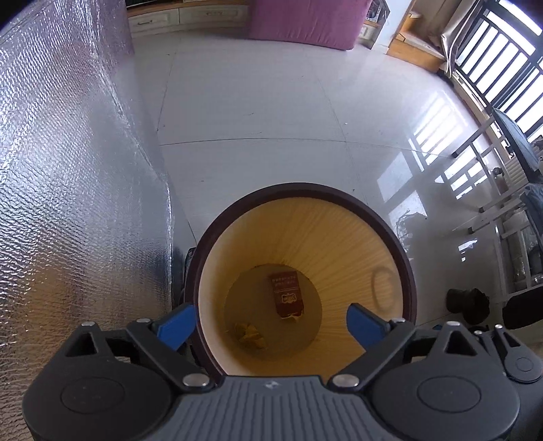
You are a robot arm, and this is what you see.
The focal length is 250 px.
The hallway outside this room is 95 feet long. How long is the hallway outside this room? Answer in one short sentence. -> The hallway is 95 feet long.
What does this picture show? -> A gripper's two black fingers reach over a round, dark-rimmed container holding a couple of small items, which stands on a shiny tiled floor.
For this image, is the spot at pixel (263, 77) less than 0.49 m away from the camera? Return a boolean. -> false
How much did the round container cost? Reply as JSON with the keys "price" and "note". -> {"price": null, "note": "The photo does not show what the container cost, so I can't tell."}
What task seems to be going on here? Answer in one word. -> Tidying
